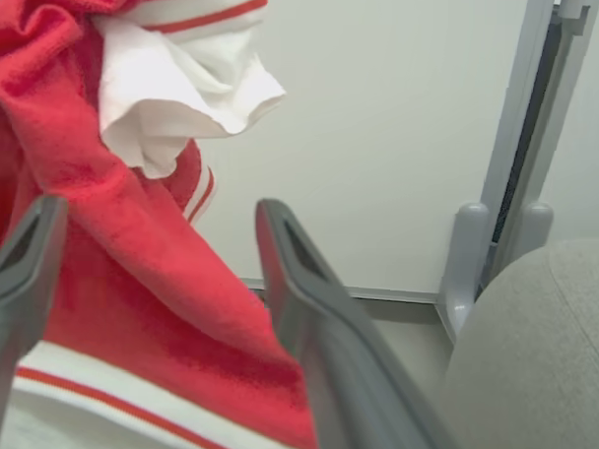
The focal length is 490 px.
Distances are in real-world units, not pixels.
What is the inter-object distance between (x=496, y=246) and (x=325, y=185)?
0.268 m

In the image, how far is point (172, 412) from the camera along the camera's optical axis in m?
0.145

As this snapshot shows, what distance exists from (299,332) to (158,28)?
0.097 meters

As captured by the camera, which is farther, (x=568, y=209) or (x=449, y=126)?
(x=568, y=209)

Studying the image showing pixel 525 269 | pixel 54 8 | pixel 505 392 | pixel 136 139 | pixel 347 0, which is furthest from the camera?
pixel 347 0

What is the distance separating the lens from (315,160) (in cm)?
70.6

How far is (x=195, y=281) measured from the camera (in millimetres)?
126

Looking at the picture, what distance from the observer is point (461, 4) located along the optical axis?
1.995 feet

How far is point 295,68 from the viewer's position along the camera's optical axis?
0.636 m

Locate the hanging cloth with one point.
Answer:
(130, 299)

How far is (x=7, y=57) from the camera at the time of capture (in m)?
0.100

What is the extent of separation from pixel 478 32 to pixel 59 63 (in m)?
0.611

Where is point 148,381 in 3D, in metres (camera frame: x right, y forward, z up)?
(-0.046, 0.145, -0.049)

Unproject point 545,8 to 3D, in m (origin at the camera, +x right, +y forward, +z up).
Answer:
(0.277, 0.618, 0.250)

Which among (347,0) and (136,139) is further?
(347,0)

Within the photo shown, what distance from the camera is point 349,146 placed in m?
0.697

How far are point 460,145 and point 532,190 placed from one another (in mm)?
125

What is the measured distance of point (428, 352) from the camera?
838mm
